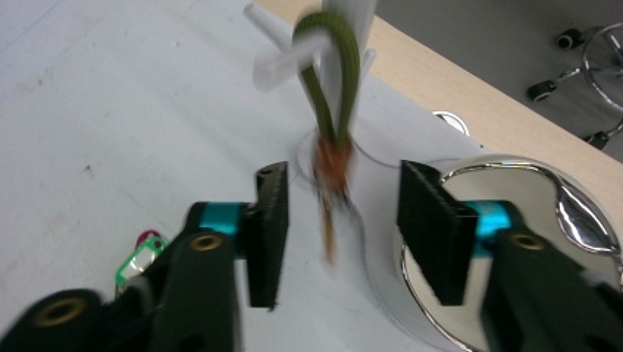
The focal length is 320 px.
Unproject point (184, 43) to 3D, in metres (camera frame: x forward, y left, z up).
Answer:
(0.343, 0.137, 0.143)

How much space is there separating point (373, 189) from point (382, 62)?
0.16 metres

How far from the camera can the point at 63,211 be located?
29.4cm

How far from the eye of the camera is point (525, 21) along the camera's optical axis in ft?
3.72

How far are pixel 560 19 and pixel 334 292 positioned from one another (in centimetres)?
138.8

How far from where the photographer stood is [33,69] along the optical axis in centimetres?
33.4

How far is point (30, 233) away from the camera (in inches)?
11.36

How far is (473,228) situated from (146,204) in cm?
29.3

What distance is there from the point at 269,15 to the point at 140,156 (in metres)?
0.20

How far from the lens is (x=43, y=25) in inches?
13.74

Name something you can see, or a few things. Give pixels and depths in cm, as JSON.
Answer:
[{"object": "shiny silver bowl", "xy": [515, 191], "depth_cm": 20.0}]

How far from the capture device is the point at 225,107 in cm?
32.2

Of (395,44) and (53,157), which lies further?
(395,44)

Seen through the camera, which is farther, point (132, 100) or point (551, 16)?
point (551, 16)

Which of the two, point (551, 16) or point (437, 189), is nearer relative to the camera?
point (437, 189)

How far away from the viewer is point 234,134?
315mm

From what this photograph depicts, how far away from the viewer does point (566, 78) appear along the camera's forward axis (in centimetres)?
105.3

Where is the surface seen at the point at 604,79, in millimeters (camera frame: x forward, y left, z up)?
(1037, -958, 313)
